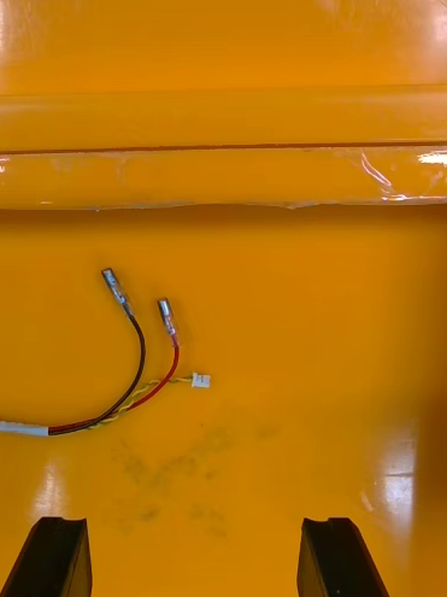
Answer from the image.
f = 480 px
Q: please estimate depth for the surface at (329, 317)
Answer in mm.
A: ~218 millimeters
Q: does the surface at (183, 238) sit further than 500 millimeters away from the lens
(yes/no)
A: no
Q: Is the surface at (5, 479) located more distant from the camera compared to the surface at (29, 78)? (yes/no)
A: yes
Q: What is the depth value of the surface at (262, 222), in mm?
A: ~205 millimeters
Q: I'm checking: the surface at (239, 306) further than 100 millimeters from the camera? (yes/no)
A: yes
